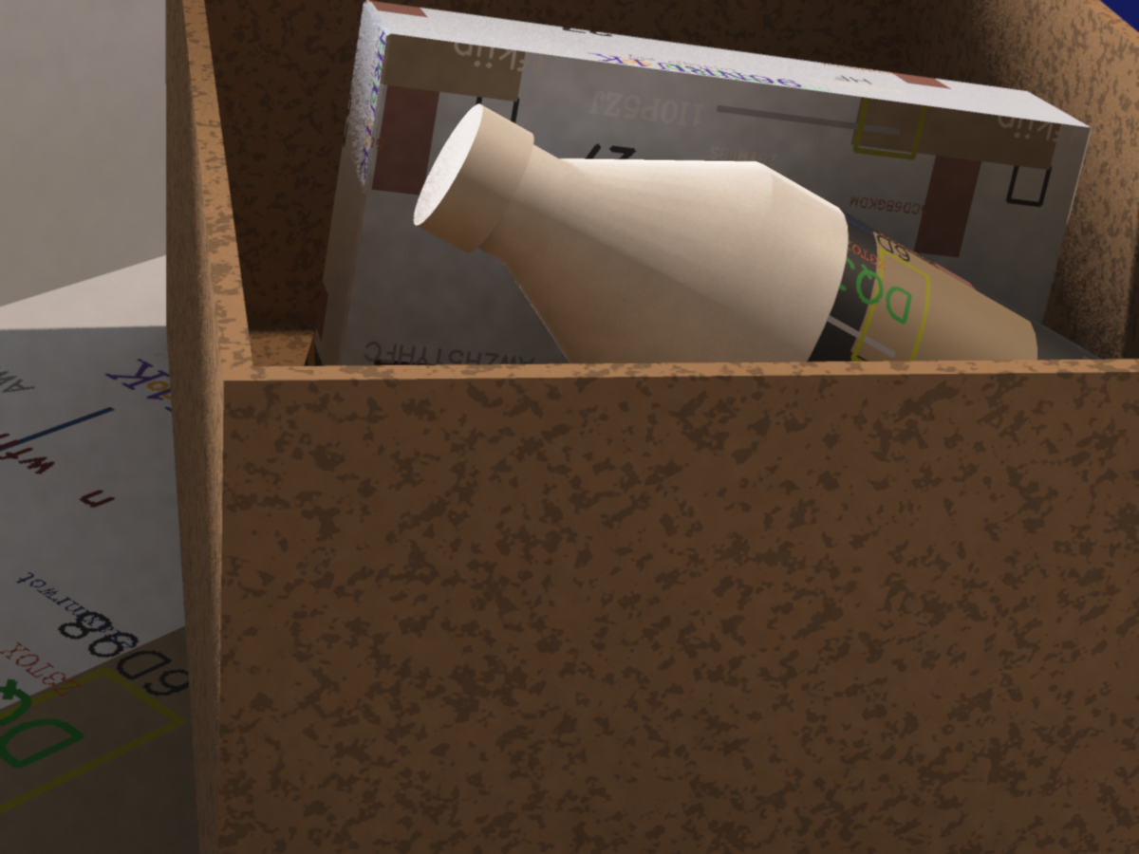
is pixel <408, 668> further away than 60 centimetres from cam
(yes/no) no
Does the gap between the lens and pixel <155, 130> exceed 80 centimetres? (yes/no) yes
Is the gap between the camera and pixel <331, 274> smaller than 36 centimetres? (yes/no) no
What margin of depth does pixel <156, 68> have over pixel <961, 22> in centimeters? around 19.9 centimetres
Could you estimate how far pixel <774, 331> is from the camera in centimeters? around 50.0 centimetres
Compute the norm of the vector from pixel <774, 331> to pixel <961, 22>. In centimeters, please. around 29.8 centimetres
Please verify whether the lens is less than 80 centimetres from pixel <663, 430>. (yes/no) yes
